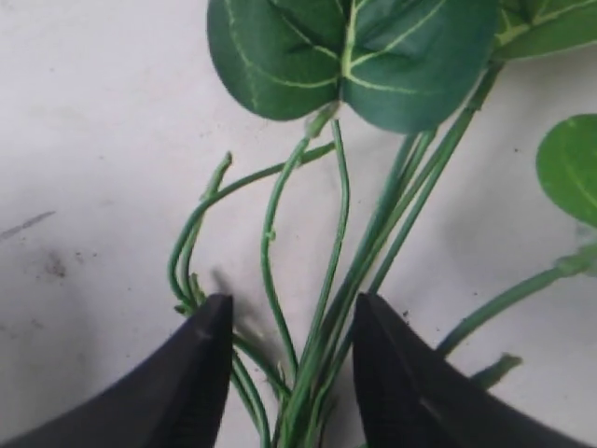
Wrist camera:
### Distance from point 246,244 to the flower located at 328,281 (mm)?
Around 35 mm.

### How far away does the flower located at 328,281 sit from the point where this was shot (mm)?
Roughly 176 mm from the viewpoint.

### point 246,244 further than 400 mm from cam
No

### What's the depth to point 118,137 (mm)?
Somewhere near 192 mm.

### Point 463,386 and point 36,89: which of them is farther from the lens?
Point 36,89 is more distant.

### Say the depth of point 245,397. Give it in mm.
The depth is 169 mm.

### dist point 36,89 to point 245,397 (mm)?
Around 154 mm.

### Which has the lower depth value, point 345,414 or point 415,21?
Closer: point 415,21

